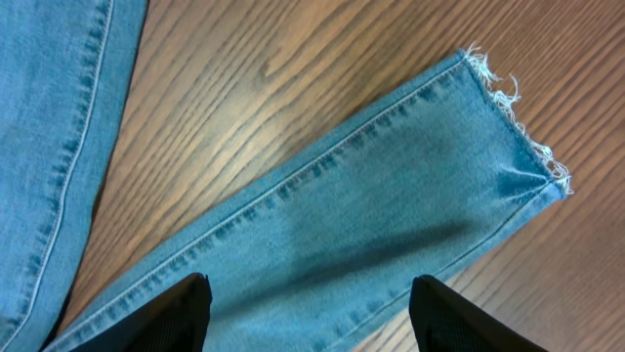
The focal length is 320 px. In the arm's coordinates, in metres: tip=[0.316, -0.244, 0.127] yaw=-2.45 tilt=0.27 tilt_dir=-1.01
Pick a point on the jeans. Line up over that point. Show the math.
Jeans: at (420, 184)
Going straight down, the gripper lands at: (304, 193)
Gap right in the picture ≈ 0.082 m
Gap up in the picture ≈ 0.007 m
Picture right, in the arm's axes = (cos(yaw), sin(yaw)) = (cos(-2.45), sin(-2.45)) = (-0.770, -0.638)
Picture up, in the arm's axes = (-sin(yaw), cos(yaw)) = (0.638, -0.770)
Move = gap right × picture right + gap up × picture up = 0.082 × (-0.770, -0.638) + 0.007 × (0.638, -0.770) = (-0.059, -0.058) m
Target = tip + move = (0.316, -0.244) + (-0.059, -0.058) = (0.257, -0.302) m
Distance to move = √((-0.059)² + (-0.058)²) = 0.083 m
Already lined up (within 0.02 m)? 0.083 ≥ 0.02, so no
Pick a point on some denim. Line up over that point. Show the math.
Denim: at (68, 39)
Going straight down, the gripper lands at: (304, 193)
Gap right in the picture ≈ -0.158 m
Gap up in the picture ≈ 0.104 m
Picture right, in the arm's axes = (cos(yaw), sin(yaw)) = (cos(-2.45), sin(-2.45)) = (-0.770, -0.638)
Picture up, in the arm's axes = (-sin(yaw), cos(yaw)) = (0.638, -0.770)
Move = gap right × picture right + gap up × picture up = -0.158 × (-0.770, -0.638) + 0.104 × (0.638, -0.770) = (0.188, 0.021) m
Target = tip + move = (0.316, -0.244) + (0.188, 0.021) = (0.504, -0.223) m
Distance to move = √(0.188² + 0.021²) = 0.189 m
Already lined up (within 0.02 m)? 0.189 ≥ 0.02, so no
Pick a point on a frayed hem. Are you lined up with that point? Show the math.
Frayed hem: at (476, 59)
Going straight down, the gripper lands at: (304, 193)
Gap right in the picture ≈ 0.116 m
Gap up in the picture ≈ 0.093 m
Picture right, in the arm's axes = (cos(yaw), sin(yaw)) = (cos(-2.45), sin(-2.45)) = (-0.770, -0.638)
Picture up, in the arm's axes = (-sin(yaw), cos(yaw)) = (0.638, -0.770)
Move = gap right × picture right + gap up × picture up = 0.116 × (-0.770, -0.638) + 0.093 × (0.638, -0.770) = (-0.030, -0.146) m
Target = tip + move = (0.316, -0.244) + (-0.030, -0.146) = (0.286, -0.390) m
Distance to move = √((-0.030)² + (-0.146)²) = 0.149 m
Lined up (within 0.02 m)? 0.149 ≥ 0.02, so no
